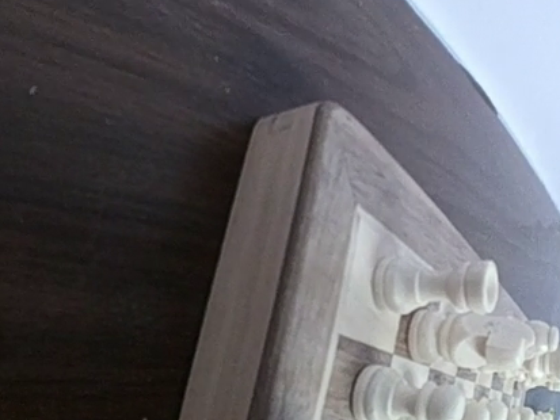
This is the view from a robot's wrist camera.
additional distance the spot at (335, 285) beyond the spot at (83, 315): 0.8 inches
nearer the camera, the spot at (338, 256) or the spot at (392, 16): the spot at (338, 256)
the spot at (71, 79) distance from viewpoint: 3.4 inches
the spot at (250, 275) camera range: 4.0 inches
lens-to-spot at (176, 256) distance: 4.1 inches
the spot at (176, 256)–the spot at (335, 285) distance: 1.5 inches
